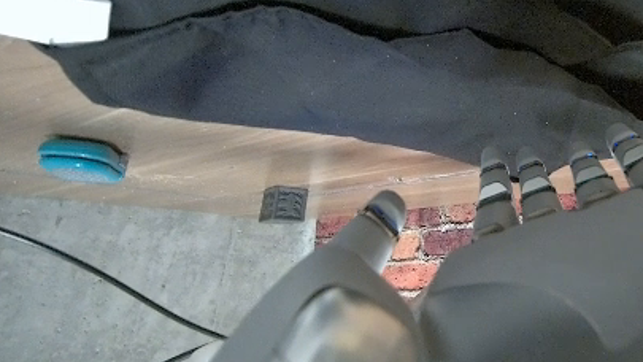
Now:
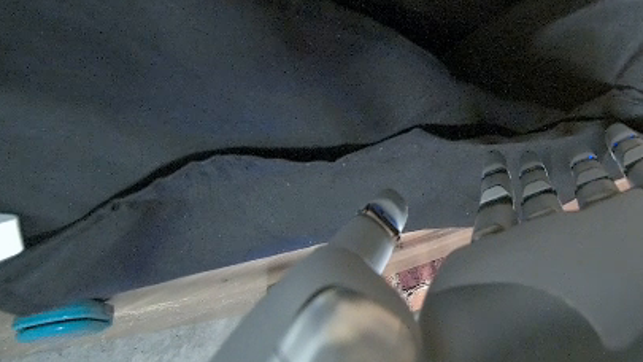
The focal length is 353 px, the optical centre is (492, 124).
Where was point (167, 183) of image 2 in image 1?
[238, 15]
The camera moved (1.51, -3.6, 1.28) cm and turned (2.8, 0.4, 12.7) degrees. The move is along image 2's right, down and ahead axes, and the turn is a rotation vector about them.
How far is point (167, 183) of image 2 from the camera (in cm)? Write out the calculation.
Match in image 1: (238, 15)
Lens distortion: small, but non-square pixels can throw off triangulation
Estimated depth ≈ 15.8 cm
